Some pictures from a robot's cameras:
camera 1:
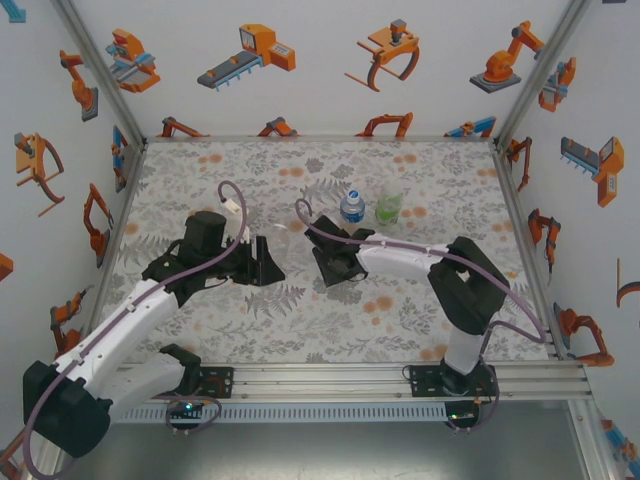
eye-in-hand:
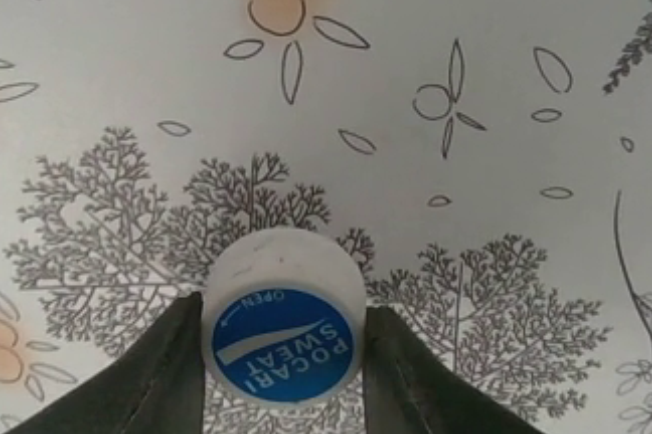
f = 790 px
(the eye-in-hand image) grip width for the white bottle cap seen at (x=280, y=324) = 0.028 meters.
